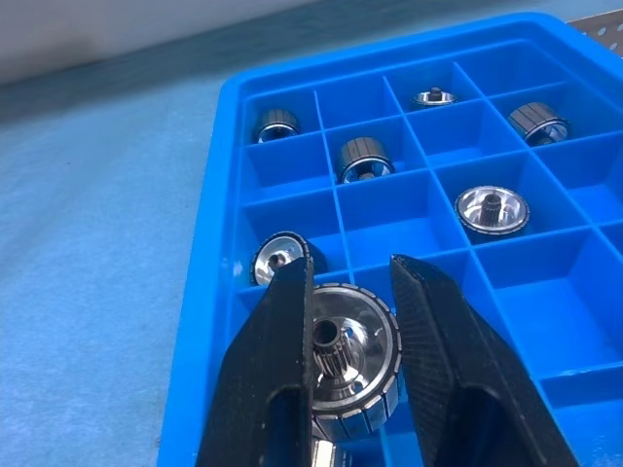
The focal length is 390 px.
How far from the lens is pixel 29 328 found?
0.227m

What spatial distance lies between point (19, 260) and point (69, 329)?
0.314 feet

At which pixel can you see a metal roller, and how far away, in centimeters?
[354,350], 10.4 centimeters

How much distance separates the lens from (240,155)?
22.6cm

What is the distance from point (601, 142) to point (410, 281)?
172 millimetres

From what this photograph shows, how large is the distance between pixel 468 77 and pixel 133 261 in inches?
9.87

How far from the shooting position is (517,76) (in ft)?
0.844

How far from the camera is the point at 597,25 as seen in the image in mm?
280

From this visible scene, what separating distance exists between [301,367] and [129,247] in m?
0.231

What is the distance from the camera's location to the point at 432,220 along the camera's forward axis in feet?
0.673

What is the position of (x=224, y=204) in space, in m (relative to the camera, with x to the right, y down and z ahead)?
(-0.041, -0.016, 0.179)

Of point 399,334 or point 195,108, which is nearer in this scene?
point 399,334

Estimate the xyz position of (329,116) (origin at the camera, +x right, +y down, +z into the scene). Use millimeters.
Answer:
(13, -90, 279)

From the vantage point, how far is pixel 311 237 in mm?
219

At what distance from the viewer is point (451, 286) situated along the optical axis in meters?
0.080

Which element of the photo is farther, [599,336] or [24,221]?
[24,221]

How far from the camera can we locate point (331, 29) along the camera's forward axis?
449 millimetres

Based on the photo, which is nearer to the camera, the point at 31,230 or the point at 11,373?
the point at 11,373
